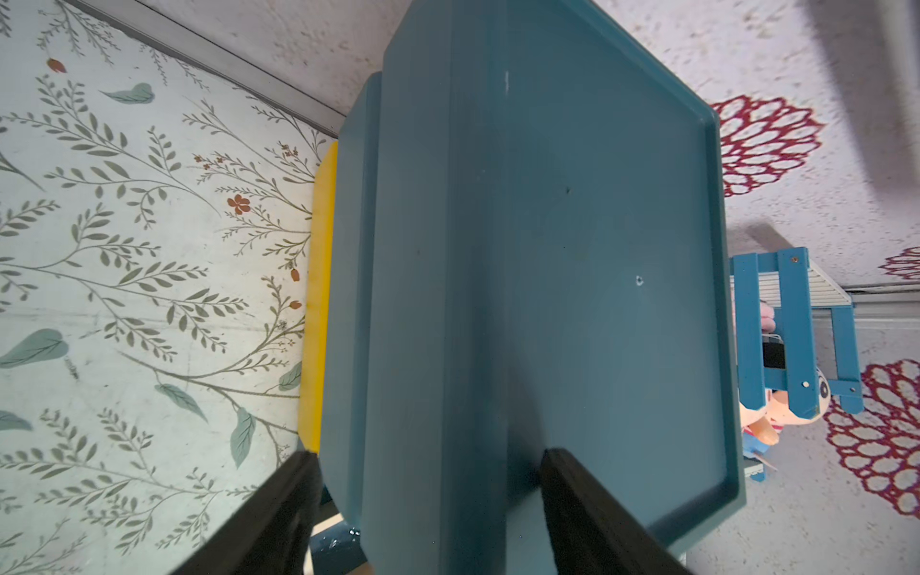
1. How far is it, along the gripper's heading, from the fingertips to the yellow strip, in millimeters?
The yellow strip is 118 mm ahead.
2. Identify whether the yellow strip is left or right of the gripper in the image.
Confirmed: left.
